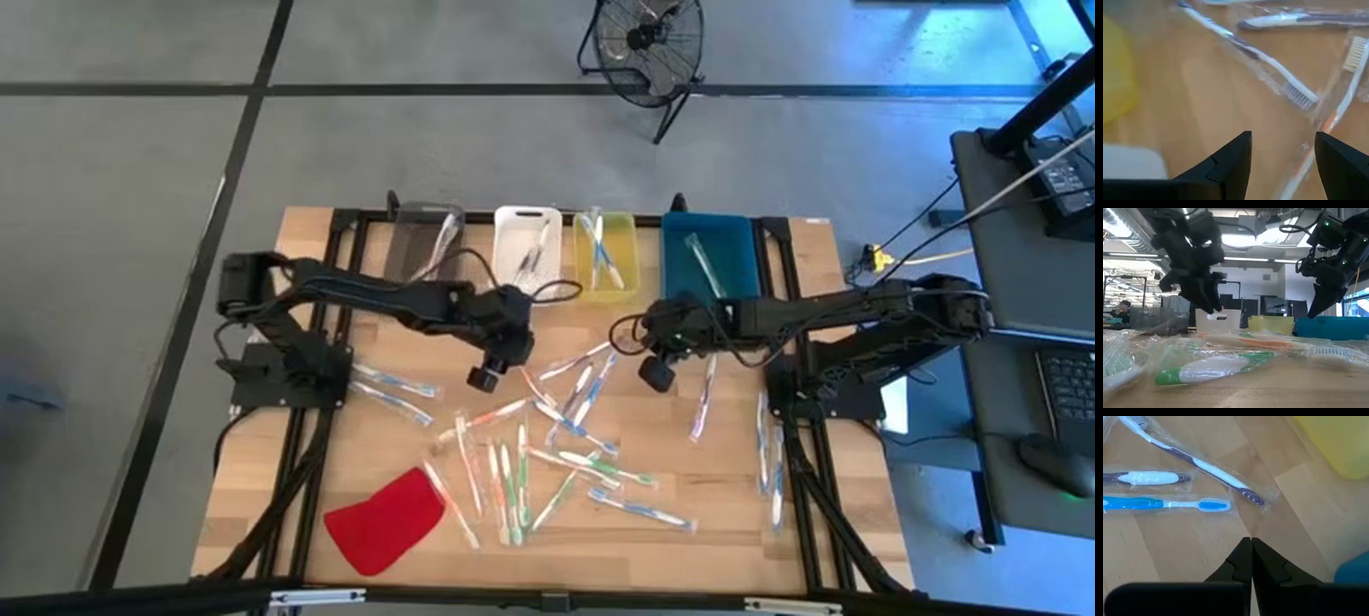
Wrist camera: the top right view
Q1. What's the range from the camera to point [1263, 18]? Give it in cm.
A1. 19.2cm

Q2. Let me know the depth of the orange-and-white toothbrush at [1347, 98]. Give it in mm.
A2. 148mm

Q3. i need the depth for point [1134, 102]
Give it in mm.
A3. 238mm

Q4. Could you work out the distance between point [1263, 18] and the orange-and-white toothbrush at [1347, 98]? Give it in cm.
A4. 10.7cm

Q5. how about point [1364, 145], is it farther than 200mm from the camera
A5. No

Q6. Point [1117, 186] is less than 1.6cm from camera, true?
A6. No

